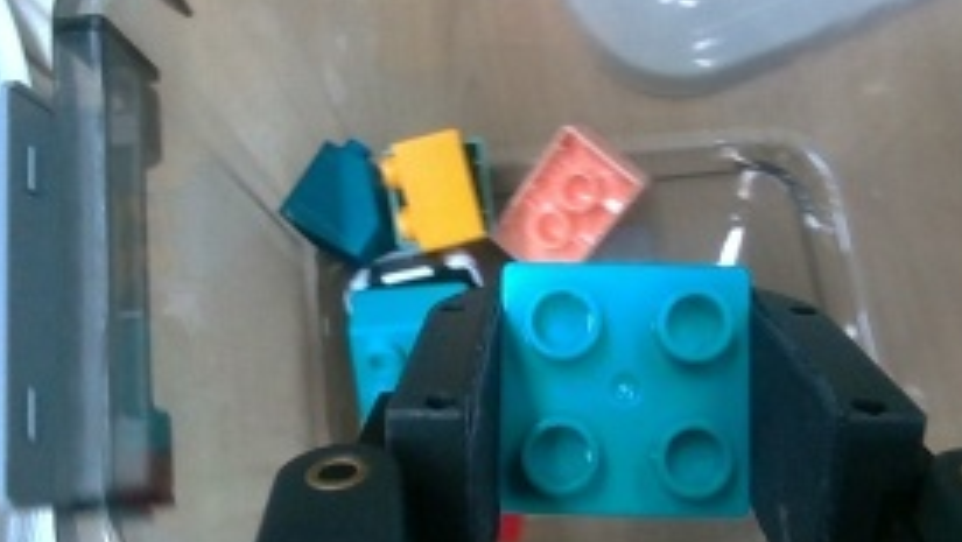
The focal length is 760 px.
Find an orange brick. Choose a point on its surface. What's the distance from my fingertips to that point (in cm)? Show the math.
Where the fingertips would meet: at (604, 361), depth ~ 11.2 cm
Orange brick: at (435, 190), depth ~ 21.7 cm
Forward = object depth - fingertip depth = 21.7 - 11.2 = 10.5 cm
Right of the fingertips ~ -4.0 cm
Down from the fingertips ~ -4.3 cm
Total distance = sqrt(forward**2 + right**2 + down**2) = sqrt(10.5**2 + (-4.0)**2 + (-4.3)**2) = 12.0 cm
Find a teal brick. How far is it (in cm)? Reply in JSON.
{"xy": [627, 386], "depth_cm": 10.5}
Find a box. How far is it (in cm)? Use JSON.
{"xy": [82, 250], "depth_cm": 15.2}
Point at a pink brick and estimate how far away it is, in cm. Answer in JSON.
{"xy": [568, 211], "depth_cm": 25.7}
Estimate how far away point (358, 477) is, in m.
0.071
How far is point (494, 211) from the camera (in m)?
0.279
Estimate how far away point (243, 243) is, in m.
0.272
